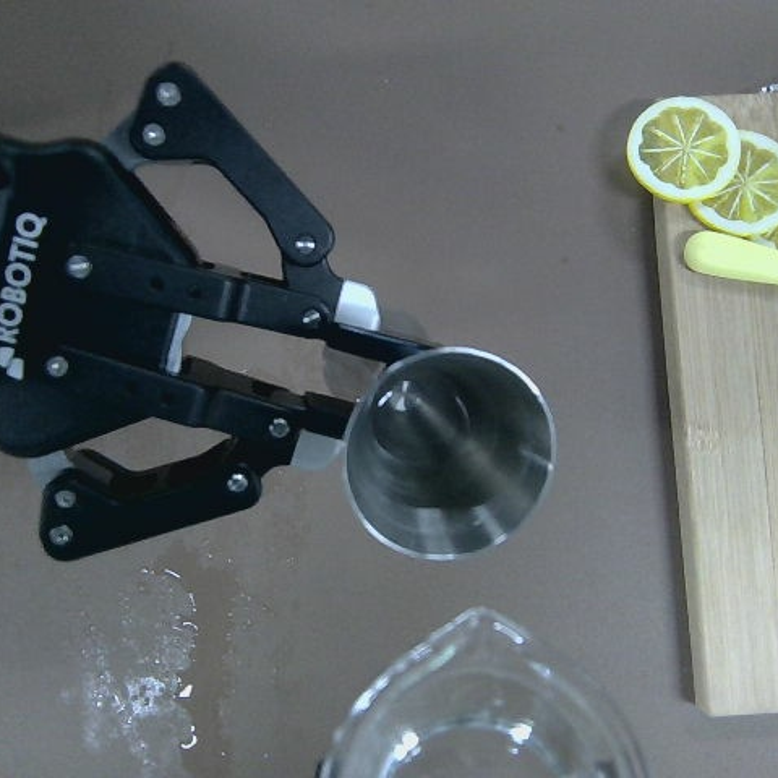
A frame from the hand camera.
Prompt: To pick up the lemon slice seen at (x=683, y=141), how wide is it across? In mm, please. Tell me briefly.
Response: The lemon slice seen at (x=683, y=141) is roughly 57 millimeters across.

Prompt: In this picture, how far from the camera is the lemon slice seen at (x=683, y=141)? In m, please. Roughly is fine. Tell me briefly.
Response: Measured from the camera, the lemon slice seen at (x=683, y=141) is 0.40 meters away.

